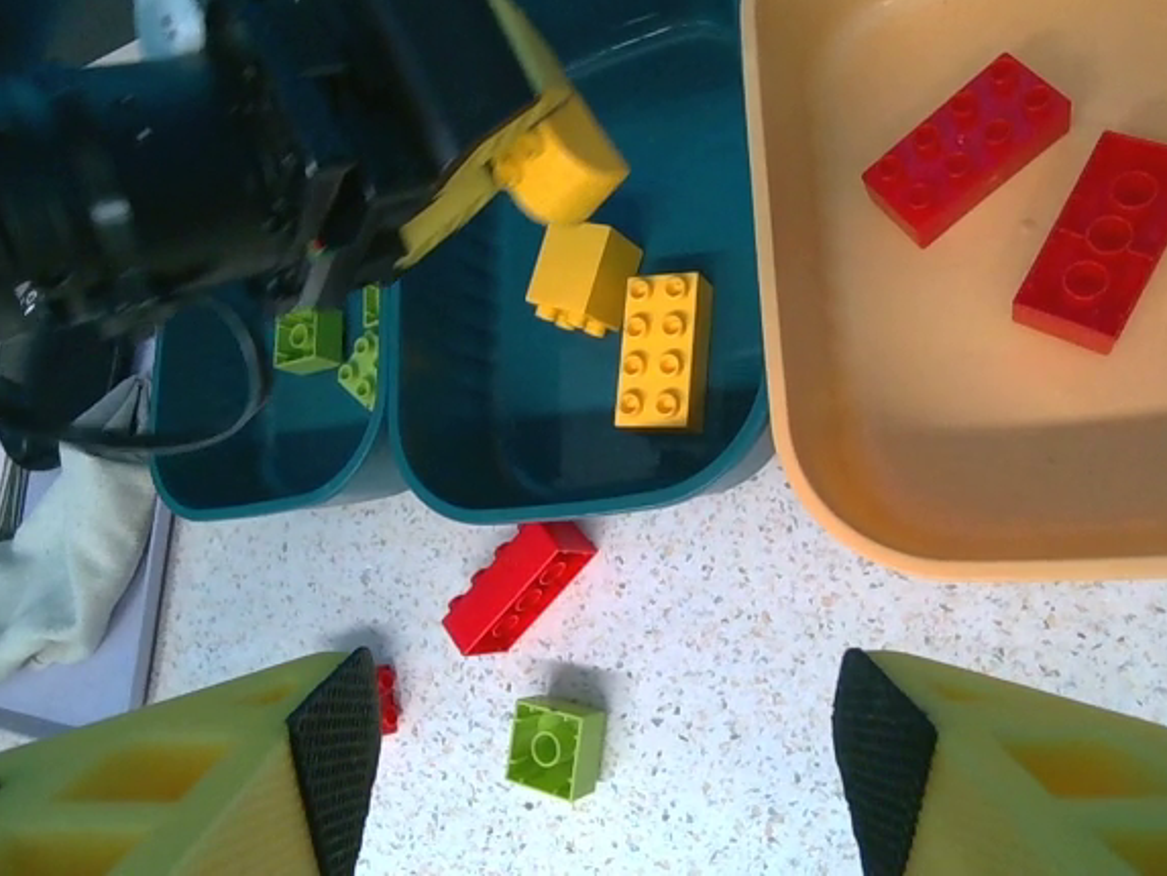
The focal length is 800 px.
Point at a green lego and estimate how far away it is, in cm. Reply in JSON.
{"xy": [554, 746], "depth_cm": 31.7}
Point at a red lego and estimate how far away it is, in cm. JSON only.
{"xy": [524, 585], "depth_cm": 32.1}
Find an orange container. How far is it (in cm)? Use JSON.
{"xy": [815, 451], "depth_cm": 26.1}
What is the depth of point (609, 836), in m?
0.32
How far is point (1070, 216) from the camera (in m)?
0.26
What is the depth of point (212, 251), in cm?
18.8
